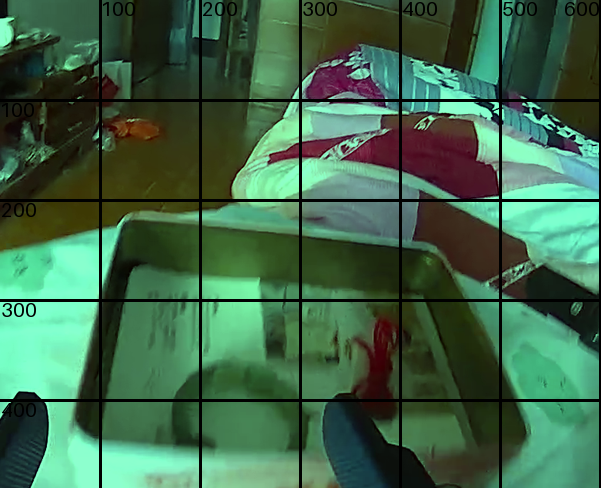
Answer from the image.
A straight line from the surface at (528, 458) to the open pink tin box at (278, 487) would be 0.16 m long.
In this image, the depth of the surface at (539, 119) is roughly 1.66 m.
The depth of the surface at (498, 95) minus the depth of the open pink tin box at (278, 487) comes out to 1.51 m.
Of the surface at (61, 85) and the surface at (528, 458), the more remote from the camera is the surface at (61, 85).
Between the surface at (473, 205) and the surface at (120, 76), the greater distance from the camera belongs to the surface at (120, 76).
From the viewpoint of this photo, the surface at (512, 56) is 3.26 m away.
